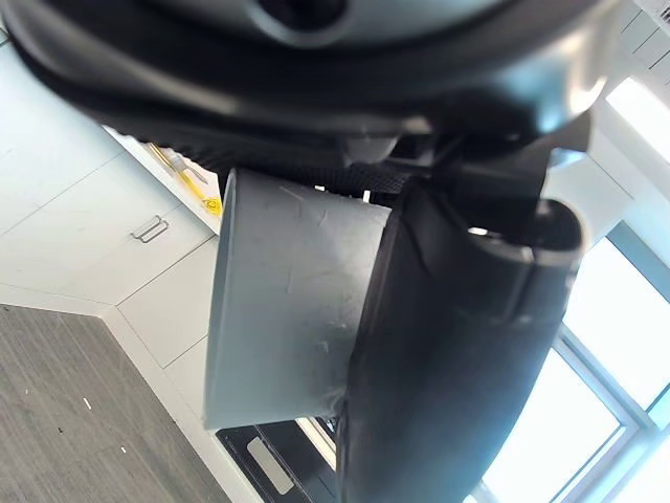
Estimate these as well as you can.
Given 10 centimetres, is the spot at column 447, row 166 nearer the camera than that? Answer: Yes
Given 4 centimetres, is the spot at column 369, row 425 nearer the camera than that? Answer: No
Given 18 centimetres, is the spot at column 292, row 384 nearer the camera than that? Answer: Yes
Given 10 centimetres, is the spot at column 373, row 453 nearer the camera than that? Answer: Yes
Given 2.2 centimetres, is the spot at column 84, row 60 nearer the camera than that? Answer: No
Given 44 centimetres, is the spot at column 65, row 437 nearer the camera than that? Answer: No
